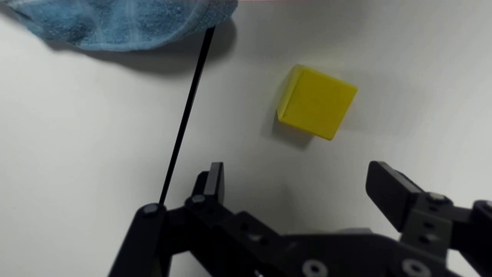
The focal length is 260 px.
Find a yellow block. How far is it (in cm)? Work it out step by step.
Location: (319, 104)
Edges: (301, 130), (325, 74)
Size in pixels = sqrt((325 - 301)**2 + (130 - 74)**2) = 61 px
Physical size ~ 4.9 cm
Depth = focal length * physical size / size in pixels = 260 * 4.9 / 61 = 20.9 cm
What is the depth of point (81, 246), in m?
0.35
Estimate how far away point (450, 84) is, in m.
0.25
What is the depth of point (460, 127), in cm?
26.1
